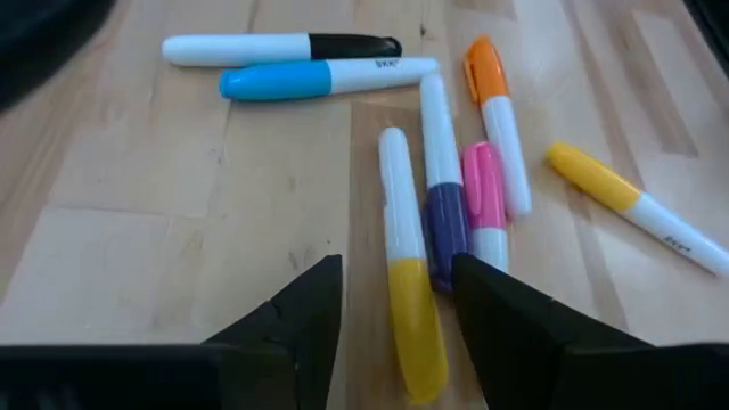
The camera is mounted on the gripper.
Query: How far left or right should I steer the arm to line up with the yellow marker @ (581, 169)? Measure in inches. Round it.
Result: It's 3 in right.
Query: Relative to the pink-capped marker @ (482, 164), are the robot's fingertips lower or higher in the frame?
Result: The robot's fingertips are lower in the frame.
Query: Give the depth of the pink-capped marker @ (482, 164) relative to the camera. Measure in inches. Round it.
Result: The depth is 5 in.
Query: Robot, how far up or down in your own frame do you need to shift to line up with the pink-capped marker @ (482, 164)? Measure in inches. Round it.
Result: About 1 in up.
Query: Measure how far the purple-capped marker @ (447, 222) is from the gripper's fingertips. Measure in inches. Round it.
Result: 1 in.
